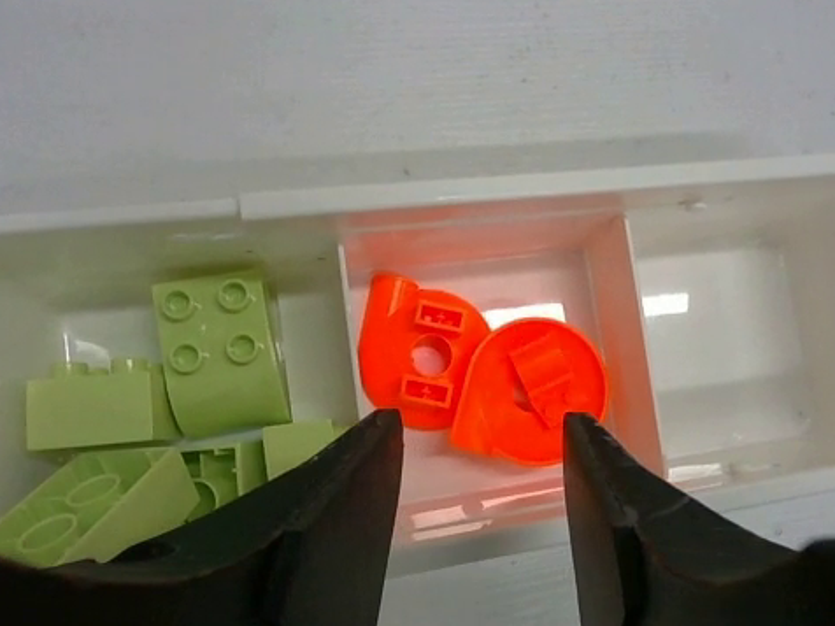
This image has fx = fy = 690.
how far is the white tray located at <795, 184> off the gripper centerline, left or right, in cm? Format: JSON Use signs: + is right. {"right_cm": 9.1}
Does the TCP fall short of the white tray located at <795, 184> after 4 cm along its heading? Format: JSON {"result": true}
